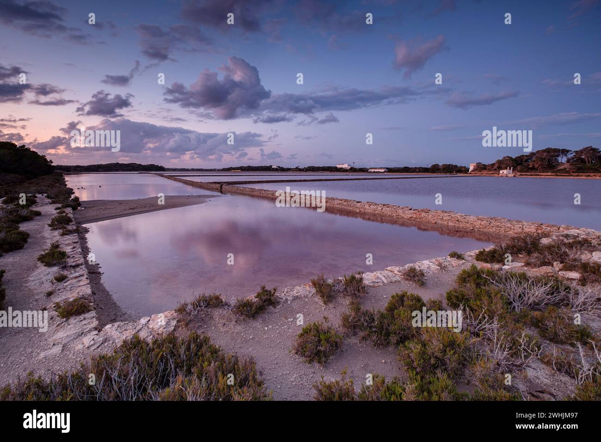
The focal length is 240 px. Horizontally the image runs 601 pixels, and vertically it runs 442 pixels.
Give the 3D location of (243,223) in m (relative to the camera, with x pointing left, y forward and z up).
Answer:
(4.20, 17.97, -0.19)

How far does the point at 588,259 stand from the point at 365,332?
8597 mm

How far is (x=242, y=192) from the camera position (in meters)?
42.2

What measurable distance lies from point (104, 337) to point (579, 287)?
427 inches

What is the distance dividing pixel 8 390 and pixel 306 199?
2797cm

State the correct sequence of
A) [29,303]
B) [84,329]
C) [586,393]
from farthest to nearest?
[29,303] → [84,329] → [586,393]

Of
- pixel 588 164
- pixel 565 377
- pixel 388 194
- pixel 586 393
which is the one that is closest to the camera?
pixel 586 393

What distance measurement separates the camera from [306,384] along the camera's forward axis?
365 cm

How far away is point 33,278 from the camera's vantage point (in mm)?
7434

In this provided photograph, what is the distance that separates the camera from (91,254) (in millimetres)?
10789

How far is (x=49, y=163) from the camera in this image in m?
68.3

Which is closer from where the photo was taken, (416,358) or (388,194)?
(416,358)

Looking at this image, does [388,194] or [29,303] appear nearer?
[29,303]

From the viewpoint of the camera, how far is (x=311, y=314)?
5.79 meters

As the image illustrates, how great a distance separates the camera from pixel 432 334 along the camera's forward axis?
4.06 meters

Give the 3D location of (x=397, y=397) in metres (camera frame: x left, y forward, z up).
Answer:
(-1.20, 3.02, -2.19)

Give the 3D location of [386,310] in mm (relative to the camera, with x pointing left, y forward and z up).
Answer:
(-1917, 5434, -1989)

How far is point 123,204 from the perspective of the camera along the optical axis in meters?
26.4

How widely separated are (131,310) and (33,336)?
1879mm

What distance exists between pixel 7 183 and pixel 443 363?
5902 centimetres

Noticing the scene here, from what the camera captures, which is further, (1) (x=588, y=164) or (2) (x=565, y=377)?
(1) (x=588, y=164)

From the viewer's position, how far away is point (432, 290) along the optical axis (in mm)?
6750

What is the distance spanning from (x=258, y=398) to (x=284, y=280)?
18.2ft
